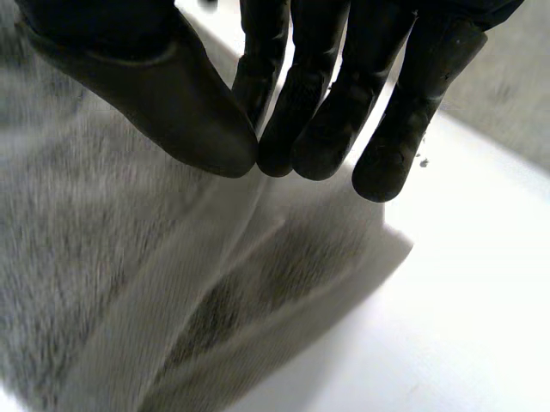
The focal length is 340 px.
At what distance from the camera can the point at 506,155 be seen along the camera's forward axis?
53.0cm

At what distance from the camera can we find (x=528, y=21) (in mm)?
499

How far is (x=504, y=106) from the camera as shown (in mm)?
547

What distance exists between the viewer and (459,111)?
590 mm

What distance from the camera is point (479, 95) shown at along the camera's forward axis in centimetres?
56.5

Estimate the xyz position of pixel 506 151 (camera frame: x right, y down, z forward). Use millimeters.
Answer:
(381, -84, 545)

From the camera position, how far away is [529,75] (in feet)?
1.691

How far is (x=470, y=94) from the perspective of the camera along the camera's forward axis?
573 mm

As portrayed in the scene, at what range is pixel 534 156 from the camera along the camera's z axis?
0.540 meters

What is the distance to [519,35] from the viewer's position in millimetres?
510
